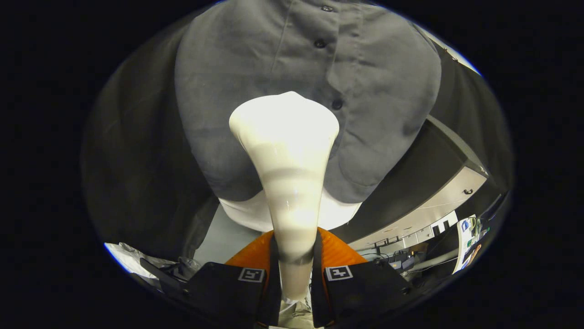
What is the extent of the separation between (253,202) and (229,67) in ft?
0.883

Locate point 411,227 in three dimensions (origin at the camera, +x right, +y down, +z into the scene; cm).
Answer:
(43.2, 24.5, 39.3)

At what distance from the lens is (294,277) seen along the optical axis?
105 millimetres

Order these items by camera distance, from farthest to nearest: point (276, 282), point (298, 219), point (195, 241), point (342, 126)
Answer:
point (195, 241), point (342, 126), point (298, 219), point (276, 282)

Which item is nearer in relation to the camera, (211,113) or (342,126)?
(211,113)

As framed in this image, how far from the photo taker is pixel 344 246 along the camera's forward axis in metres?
0.101

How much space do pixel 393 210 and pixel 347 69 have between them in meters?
0.340

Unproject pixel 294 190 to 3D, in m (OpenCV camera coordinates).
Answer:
(-0.001, 0.018, 0.116)

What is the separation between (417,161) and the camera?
0.758 ft

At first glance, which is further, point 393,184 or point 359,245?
point 359,245

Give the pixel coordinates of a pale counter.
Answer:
(438, 201)

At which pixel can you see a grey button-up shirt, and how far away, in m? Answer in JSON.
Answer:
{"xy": [255, 82], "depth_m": 0.146}

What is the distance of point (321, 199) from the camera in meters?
0.288

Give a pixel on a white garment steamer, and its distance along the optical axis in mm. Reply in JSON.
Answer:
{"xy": [287, 156], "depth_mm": 116}

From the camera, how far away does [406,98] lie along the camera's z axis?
15.8cm

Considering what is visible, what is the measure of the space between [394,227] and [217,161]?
466 millimetres

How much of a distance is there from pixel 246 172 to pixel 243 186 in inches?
1.40

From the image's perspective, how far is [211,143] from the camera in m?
0.186

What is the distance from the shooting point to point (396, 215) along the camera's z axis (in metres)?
0.280

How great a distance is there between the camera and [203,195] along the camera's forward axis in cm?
103.8
